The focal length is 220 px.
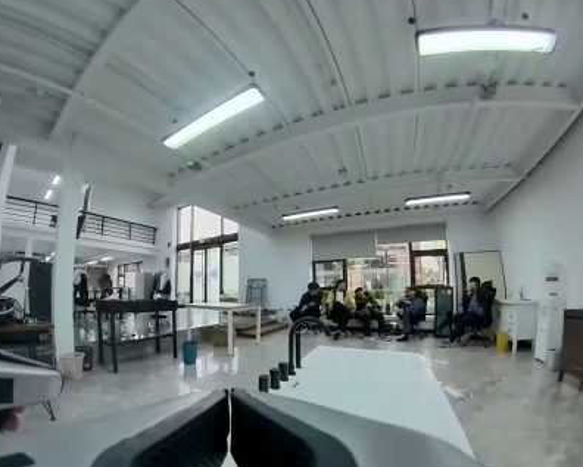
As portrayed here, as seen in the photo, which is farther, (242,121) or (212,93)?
(242,121)

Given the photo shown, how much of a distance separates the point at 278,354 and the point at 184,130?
11.056ft

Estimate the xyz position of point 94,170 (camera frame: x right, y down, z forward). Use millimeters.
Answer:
(-2480, -990, 2227)

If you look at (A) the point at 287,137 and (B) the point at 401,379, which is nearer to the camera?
(B) the point at 401,379

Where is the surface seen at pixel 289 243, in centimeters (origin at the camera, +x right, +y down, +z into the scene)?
(-5.0, 26.0, 587.5)

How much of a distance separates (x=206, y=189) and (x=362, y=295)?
4223 millimetres

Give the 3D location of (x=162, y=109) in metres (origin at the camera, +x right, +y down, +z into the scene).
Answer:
(-1.327, -1.463, 2.143)

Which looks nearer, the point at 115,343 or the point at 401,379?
the point at 401,379

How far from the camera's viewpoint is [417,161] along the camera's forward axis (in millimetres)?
3637

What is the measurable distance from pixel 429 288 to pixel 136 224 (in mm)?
7888

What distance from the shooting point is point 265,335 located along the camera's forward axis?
4.62 metres

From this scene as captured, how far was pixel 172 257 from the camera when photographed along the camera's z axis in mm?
5469

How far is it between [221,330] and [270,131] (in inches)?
129.62

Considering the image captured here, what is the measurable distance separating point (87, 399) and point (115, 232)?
5.51 m

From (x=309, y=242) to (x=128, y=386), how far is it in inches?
194.59

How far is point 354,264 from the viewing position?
560.6 centimetres

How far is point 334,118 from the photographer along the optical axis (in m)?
2.56

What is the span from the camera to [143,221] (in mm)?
5666

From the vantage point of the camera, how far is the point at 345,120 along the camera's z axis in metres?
2.51

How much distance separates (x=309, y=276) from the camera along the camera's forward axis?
18.364ft

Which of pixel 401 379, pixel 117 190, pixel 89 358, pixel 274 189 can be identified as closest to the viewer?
pixel 401 379

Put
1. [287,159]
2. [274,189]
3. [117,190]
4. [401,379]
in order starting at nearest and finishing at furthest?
[401,379] → [287,159] → [274,189] → [117,190]

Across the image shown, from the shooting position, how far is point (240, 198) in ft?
15.50
